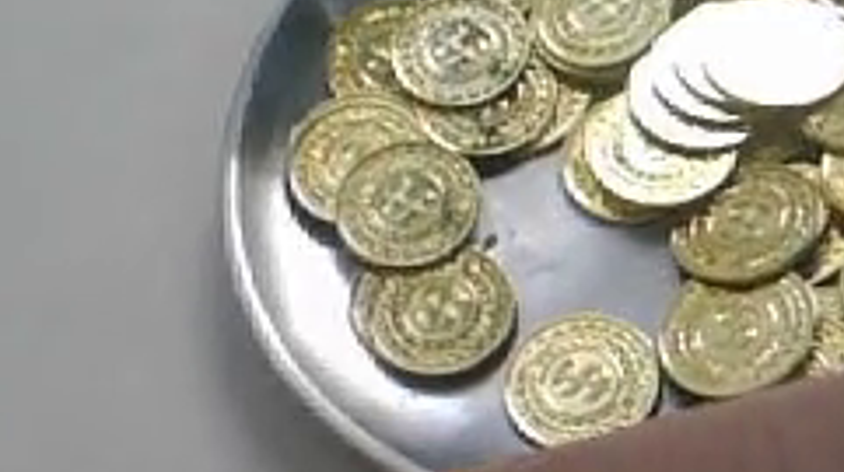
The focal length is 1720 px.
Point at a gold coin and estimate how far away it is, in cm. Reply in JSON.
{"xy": [583, 375], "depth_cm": 37.3}
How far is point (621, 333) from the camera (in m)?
0.38
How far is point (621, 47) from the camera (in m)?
0.41
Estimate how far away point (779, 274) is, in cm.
36.6
